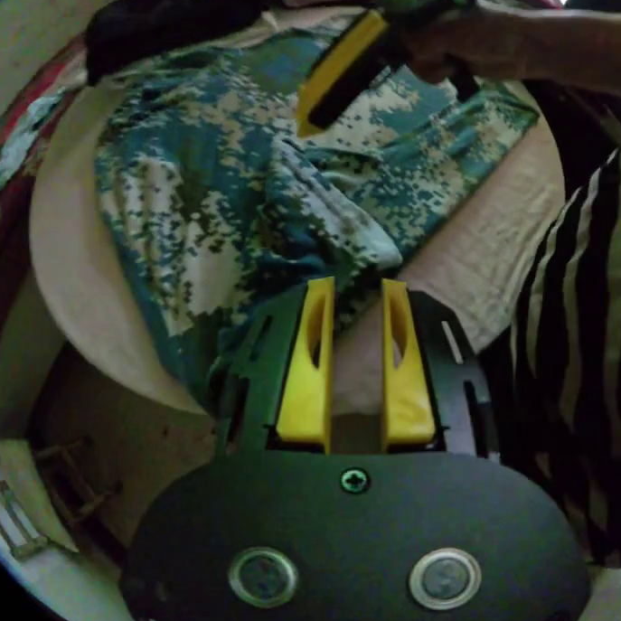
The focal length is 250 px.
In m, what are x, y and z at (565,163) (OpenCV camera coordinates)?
(0.362, -0.209, 0.200)

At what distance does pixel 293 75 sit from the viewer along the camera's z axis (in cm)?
21.7

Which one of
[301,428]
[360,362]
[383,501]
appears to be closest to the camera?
[383,501]

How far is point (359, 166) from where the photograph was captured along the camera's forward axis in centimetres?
19.0

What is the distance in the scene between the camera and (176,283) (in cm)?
18.5

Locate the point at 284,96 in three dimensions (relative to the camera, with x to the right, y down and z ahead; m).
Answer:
(-0.039, -0.223, 0.211)

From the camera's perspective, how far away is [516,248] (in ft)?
0.61

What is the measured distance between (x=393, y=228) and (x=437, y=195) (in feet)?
0.19

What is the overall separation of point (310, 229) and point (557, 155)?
15.09 inches

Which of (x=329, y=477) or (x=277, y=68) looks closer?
(x=329, y=477)

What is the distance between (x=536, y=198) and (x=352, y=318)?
26.1cm

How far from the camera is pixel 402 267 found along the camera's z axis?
18.0cm

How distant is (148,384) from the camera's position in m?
0.18

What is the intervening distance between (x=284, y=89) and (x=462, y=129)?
20.6cm

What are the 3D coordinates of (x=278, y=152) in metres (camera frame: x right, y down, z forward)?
(-0.031, -0.131, 0.190)

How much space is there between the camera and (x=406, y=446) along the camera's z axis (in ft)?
0.20

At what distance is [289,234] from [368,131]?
0.14 meters

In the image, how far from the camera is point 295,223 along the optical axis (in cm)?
18.2

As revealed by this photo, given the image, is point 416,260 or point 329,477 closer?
point 329,477

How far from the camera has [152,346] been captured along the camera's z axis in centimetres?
18.2

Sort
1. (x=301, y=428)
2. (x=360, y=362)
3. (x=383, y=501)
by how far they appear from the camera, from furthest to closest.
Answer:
1. (x=360, y=362)
2. (x=301, y=428)
3. (x=383, y=501)

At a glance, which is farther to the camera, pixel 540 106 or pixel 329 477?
pixel 540 106

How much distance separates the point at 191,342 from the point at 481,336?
8.90 inches
